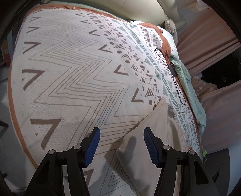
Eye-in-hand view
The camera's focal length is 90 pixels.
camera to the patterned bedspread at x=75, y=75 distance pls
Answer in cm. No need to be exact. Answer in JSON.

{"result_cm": 14}

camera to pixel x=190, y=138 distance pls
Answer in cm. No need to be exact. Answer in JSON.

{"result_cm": 51}

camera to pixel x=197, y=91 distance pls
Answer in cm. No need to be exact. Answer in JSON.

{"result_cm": 115}

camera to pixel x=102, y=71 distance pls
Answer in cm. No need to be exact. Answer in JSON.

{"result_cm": 18}

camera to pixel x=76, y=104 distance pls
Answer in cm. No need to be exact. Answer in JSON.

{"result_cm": 12}

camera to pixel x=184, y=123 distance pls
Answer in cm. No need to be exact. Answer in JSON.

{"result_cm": 47}

